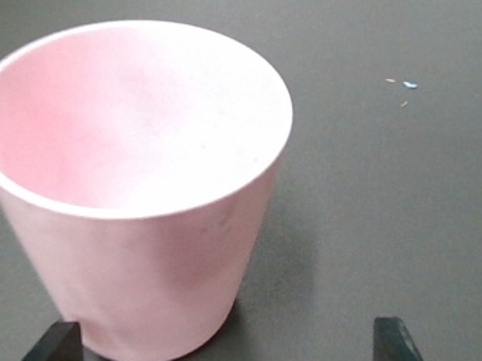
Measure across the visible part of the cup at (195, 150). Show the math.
Actual size: about 7.2 cm
Endpoints: (21, 247), (290, 98)
Size in the image = sqrt((290 - 21)^2 + (247 - 98)^2) = 308 px
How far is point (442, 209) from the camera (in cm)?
23.1
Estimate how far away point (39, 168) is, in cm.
15.7
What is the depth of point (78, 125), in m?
0.168
